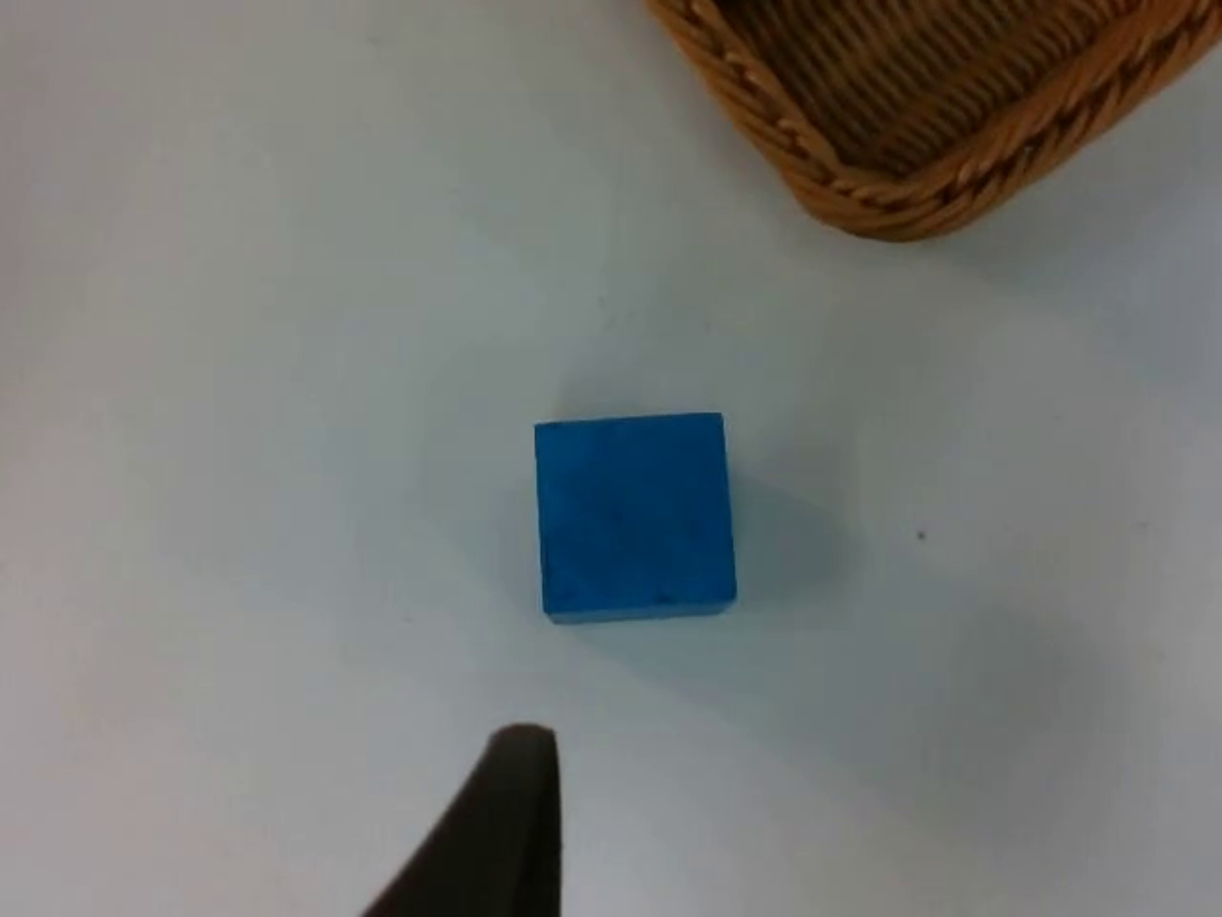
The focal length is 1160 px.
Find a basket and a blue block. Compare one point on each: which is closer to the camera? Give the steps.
Basket: at (902, 113), depth ≈ 35.7 cm
Blue block: at (634, 488), depth ≈ 30.2 cm
Depths: 30.2 < 35.7
Answer: blue block
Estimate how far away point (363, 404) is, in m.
0.36
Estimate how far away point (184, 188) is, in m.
0.37
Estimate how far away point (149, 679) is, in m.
0.34
